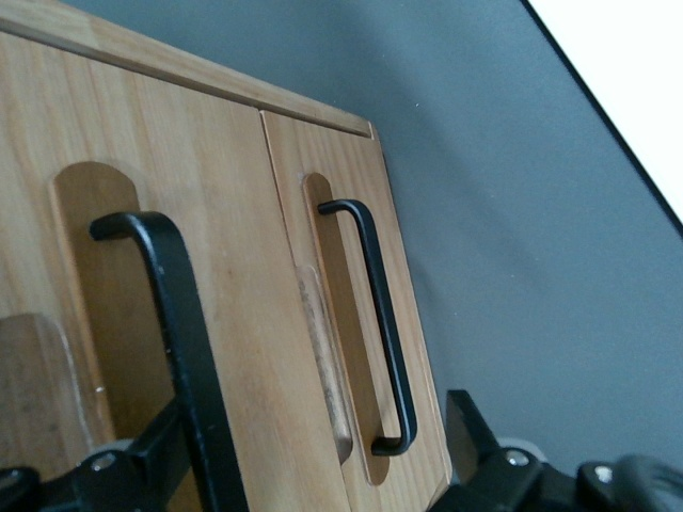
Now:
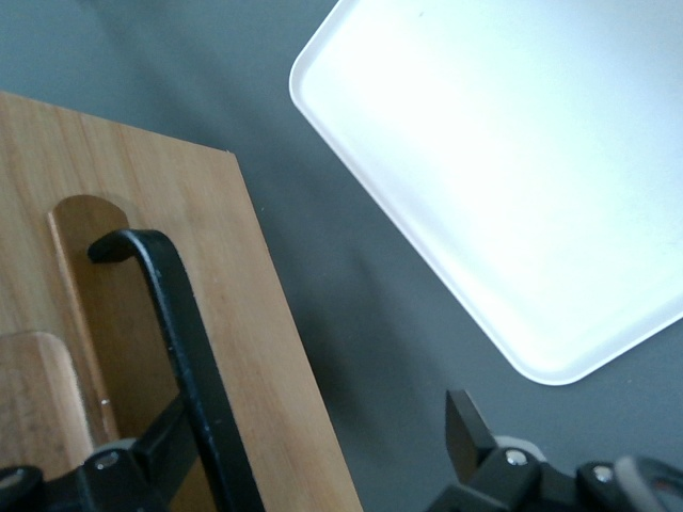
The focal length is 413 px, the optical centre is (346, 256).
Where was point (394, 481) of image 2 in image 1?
hidden
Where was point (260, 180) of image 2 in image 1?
[423, 68]
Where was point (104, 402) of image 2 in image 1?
moved
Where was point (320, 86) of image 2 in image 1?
out of view
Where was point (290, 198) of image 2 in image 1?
[463, 96]
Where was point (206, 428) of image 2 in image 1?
on the gripper
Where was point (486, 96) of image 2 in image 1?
out of view
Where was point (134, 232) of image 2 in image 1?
moved
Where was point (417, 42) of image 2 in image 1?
out of view
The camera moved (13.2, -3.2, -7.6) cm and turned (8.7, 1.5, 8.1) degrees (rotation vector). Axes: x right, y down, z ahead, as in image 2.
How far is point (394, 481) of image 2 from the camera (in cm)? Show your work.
In image 1: hidden, so can't triangulate
Depth ≈ 40.7 cm
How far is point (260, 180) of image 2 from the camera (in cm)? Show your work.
In image 1: (423, 68)
Lens distortion: small
With the camera's turn undone = (423, 68) rotated by (-8.7, -1.5, -8.1) degrees = (387, 132)
Parallax in x = 387 - 260 = 127 px
Pixels from centre = 387 - 346 = 41 px
Depth = (focal length * move right - pixels from centre * move ahead) / parallax = (413 * 13.2 - 41 * (-7.6)) / 127 = (5451.6 - (-311.6)) / 127 = 5763.2 / 127 = 45.4 cm
